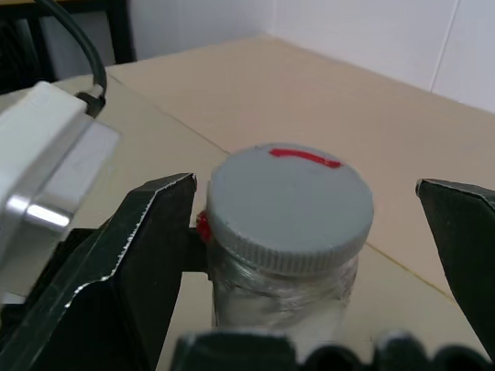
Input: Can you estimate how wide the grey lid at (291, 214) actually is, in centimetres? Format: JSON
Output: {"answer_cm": 4.0}
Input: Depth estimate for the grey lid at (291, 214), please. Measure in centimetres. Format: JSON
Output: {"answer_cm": 8.1}
